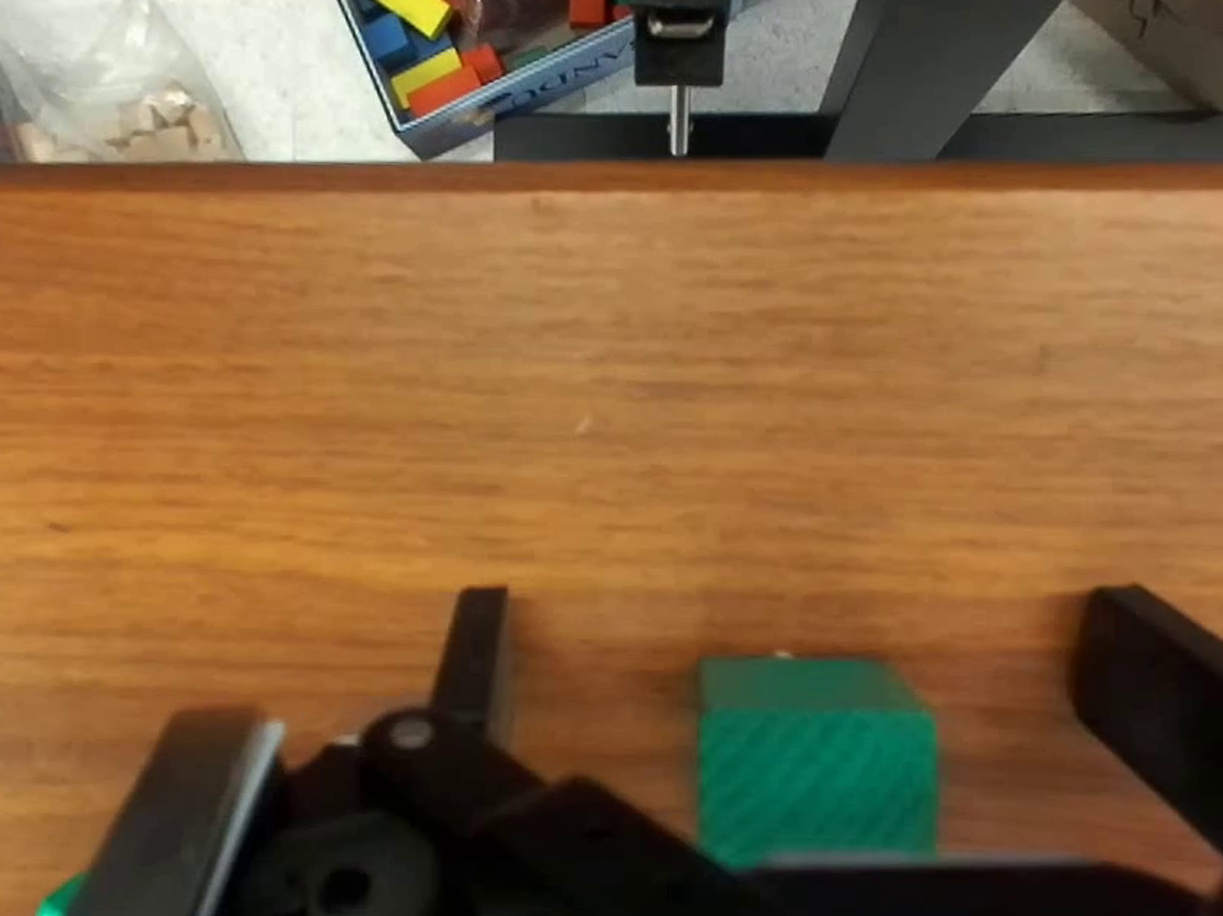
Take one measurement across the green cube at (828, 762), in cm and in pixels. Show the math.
Real span: about 3.1 cm
Edges: (698, 762), (934, 762)
Span in pixels = 934 - 698 = 236 px
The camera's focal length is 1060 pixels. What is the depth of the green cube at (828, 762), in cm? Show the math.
Distance = focal length * real span / span in pixels = 1060 * 3.1 / 236 = 13.9 cm
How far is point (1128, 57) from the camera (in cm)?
84.6
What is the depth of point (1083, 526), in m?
0.161
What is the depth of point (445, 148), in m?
0.881
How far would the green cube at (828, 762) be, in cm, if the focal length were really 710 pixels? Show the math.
Distance = focal length * real span / span in pixels = 710 * 3.1 / 236 = 9.3 cm
